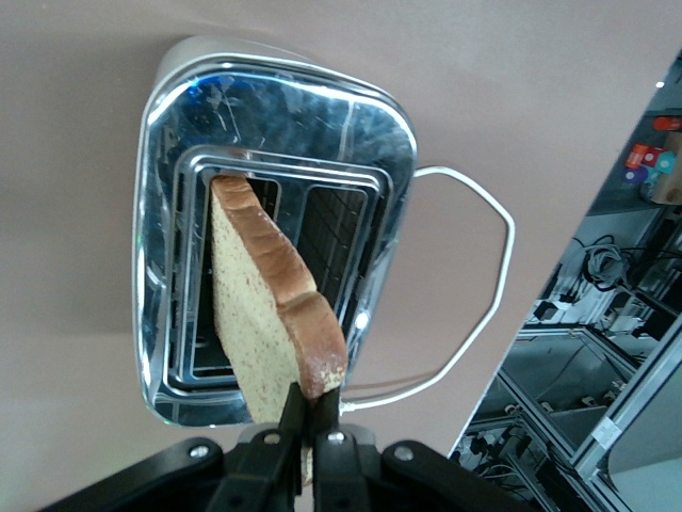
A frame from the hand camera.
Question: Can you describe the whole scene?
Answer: A shiny two-slot toaster with a white cord sits on a plain pale surface, and a black gripper holds a slice of bread at one of its slots. Beyond the edge of the surface, there are metal frames, tangled cables and some small colourful objects.

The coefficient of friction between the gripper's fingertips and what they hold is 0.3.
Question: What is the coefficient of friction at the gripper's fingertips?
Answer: 0.3

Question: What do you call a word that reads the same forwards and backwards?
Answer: A palindrome

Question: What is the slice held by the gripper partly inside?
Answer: A slot of the toaster

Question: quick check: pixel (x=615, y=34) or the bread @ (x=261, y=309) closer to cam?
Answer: The bread @ (x=261, y=309).

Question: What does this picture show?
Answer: A black gripper is holding a slice of bread at one slot of a shiny metal toaster.

